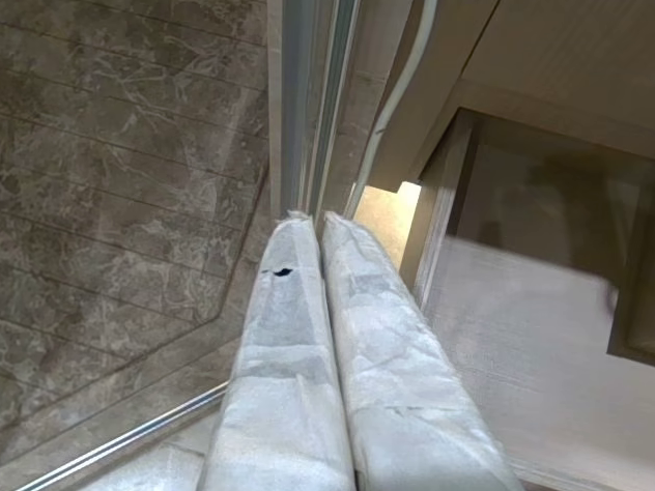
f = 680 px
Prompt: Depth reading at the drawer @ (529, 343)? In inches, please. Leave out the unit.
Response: 32

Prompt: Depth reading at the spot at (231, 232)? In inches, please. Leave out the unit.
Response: 41

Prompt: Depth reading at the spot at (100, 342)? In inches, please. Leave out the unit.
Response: 38

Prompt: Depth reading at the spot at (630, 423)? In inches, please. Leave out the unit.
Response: 31

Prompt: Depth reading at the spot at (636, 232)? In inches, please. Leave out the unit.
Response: 33

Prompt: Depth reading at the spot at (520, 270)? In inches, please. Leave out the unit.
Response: 32

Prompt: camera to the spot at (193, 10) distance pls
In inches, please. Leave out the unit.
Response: 45

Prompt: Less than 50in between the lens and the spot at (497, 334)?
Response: yes

